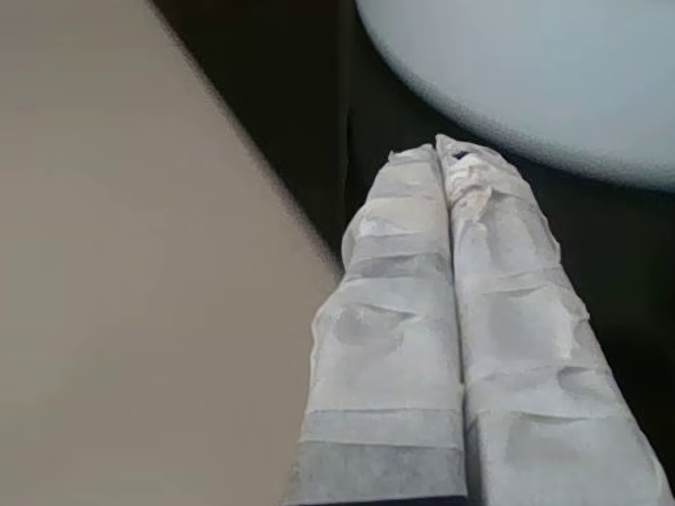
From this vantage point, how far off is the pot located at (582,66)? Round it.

around 33 centimeters

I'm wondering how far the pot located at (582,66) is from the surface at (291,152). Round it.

around 13 centimeters

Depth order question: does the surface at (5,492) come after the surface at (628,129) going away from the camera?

no

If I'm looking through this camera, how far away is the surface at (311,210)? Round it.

around 36 centimeters

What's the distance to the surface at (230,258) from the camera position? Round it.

around 34 centimeters

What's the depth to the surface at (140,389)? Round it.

around 30 centimeters

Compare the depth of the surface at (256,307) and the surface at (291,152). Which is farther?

the surface at (291,152)

